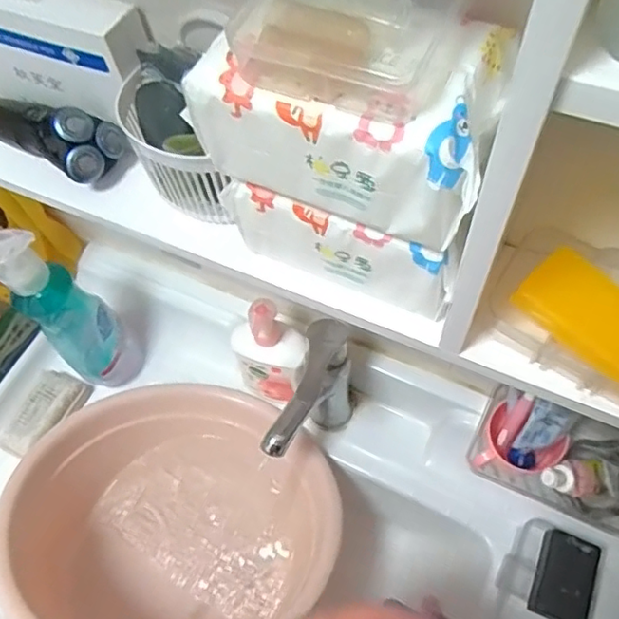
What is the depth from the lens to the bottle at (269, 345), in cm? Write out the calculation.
Opposite edges: (269, 300), (269, 400)
True size across the line of sight ≈ 12.0 cm
Apparent size = 400 − 300 = 100 px
Focal length ≈ 590 px
Distance = focal length × true size ÷ apparent size = 590 × 12.0 ÷ 100 = 70.8 cm
